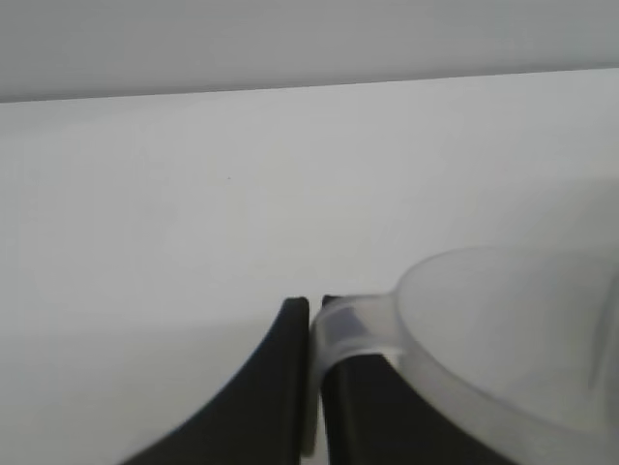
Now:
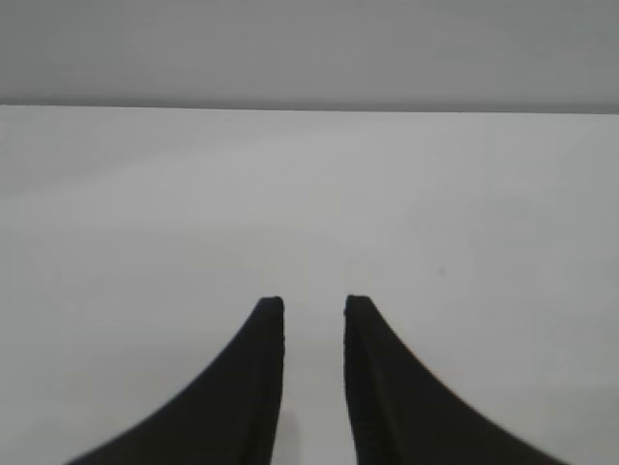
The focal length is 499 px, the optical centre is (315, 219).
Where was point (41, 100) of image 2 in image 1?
out of view
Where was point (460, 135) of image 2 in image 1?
[297, 101]
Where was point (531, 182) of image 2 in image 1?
[360, 133]
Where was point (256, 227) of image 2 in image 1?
[46, 187]
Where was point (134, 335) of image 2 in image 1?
out of view
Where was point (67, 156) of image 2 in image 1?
out of view
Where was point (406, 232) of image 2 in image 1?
[214, 180]
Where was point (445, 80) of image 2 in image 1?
[280, 53]
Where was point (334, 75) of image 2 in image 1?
[162, 53]
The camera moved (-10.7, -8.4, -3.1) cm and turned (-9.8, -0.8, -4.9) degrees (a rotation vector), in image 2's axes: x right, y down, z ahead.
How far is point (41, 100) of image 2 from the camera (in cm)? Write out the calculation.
Match in image 1: out of view, so can't triangulate
Estimated depth ≈ 39.0 cm
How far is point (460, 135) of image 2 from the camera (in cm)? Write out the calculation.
Match in image 1: (297, 101)
Lens distortion: small
With the camera's turn undone = (297, 101) rotated by (9.8, 0.8, 4.9) degrees = (318, 5)
Parallax in x = 318 − 460 = -142 px
Pixels from centre = 318 − 315 = 3 px
Depth = (focal length × move right − pixels from centre × move ahead) / parallax = (499 × (-10.7) − 3 × (-3.1)) / (-142) = (-5339.3 − (-9.3)) / (-142) = -5330 / (-142) = 37.5 cm
